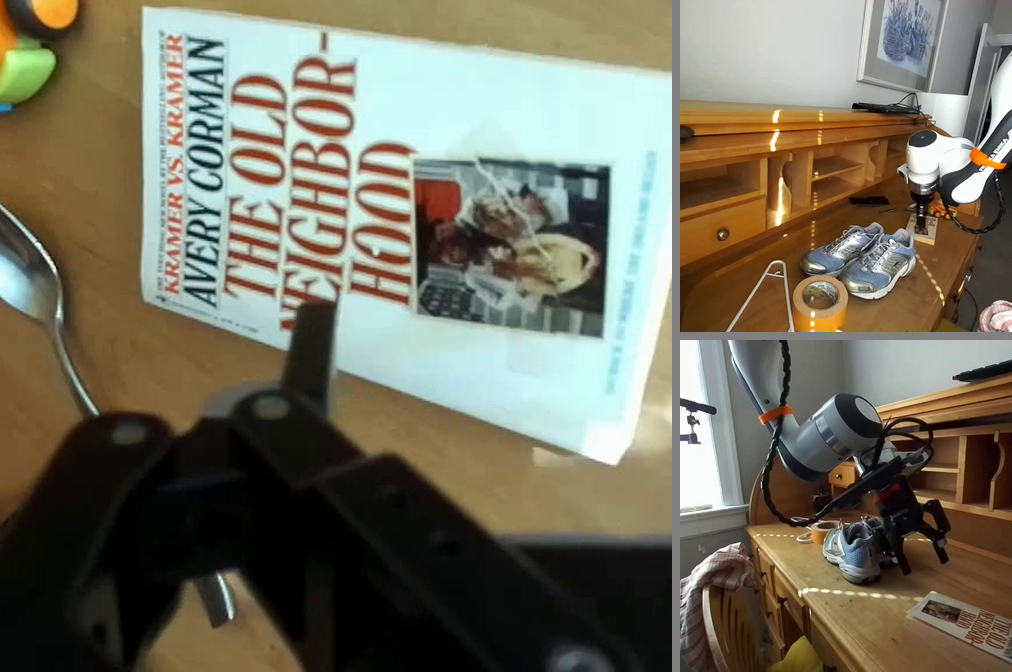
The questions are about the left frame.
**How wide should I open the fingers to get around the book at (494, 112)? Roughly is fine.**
106 mm

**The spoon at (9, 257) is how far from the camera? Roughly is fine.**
359 mm

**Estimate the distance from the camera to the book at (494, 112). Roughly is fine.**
235 mm

